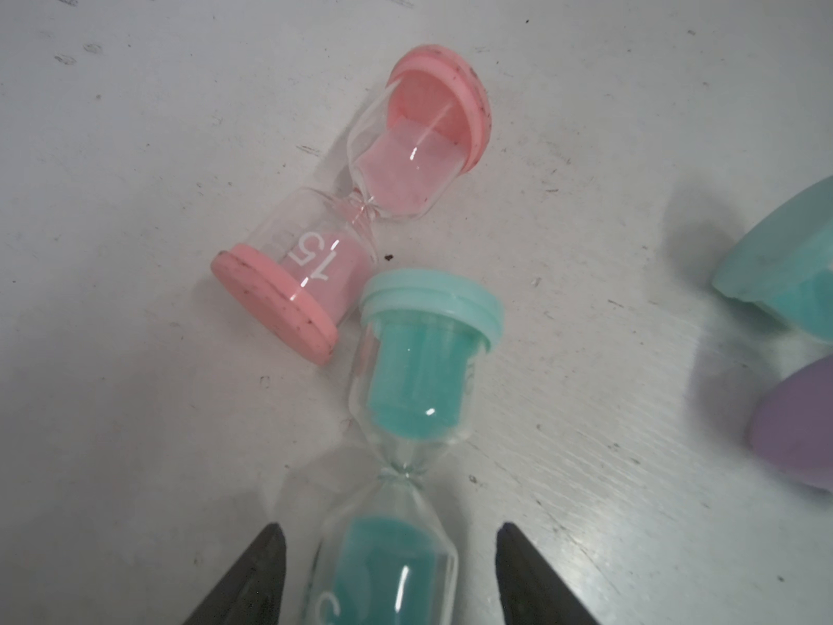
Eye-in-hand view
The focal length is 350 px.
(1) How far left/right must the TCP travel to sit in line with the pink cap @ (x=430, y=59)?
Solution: right 0.8 inches
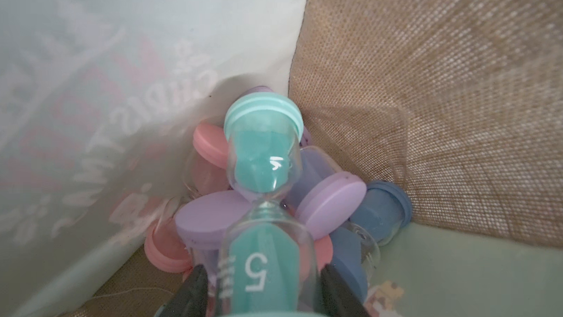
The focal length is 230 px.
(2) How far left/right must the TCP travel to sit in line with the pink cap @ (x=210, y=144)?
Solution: left 0.9 inches
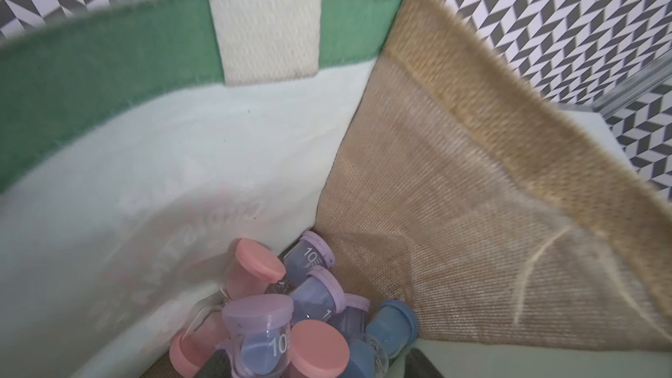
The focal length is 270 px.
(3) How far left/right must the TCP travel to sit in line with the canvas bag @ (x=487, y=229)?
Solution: right 3.7 inches
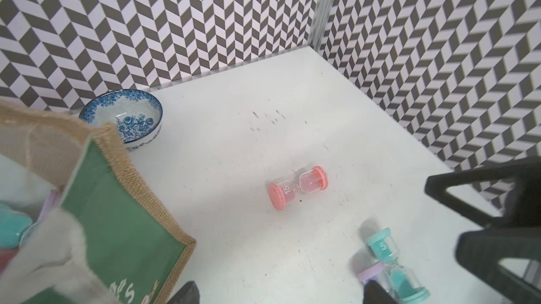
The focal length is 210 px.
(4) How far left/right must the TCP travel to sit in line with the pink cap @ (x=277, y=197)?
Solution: right 0.7 inches
